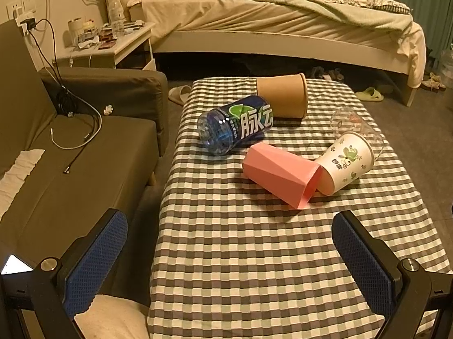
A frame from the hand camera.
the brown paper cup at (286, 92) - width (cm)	8.3
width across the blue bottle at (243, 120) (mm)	60
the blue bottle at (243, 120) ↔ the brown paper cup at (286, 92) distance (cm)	10.6
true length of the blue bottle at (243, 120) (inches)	4.8
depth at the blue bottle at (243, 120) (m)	0.372
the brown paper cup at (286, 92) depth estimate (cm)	42.0
